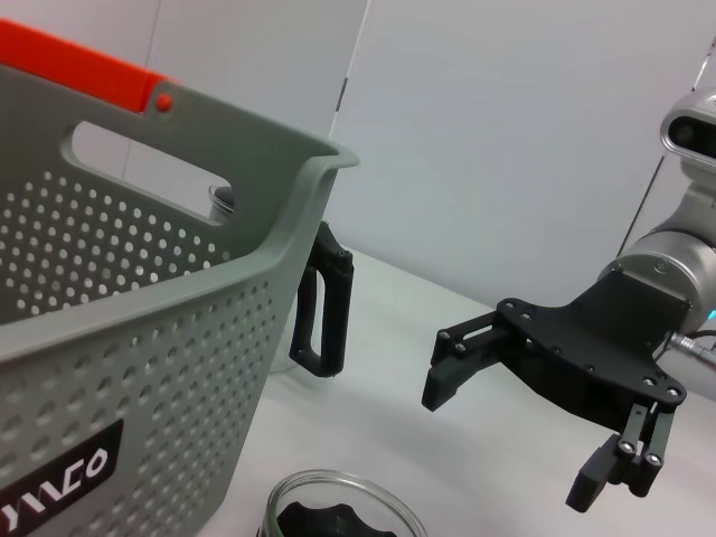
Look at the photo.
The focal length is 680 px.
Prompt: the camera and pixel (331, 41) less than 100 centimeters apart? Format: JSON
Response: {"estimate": true}

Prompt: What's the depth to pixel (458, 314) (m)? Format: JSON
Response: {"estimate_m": 0.786}

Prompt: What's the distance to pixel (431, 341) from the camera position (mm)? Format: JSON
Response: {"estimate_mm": 675}

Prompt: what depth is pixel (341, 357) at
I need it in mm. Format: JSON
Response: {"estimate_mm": 485}

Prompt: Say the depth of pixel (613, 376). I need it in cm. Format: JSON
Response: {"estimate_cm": 33.0}

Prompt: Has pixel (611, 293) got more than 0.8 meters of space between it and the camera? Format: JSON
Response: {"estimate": false}

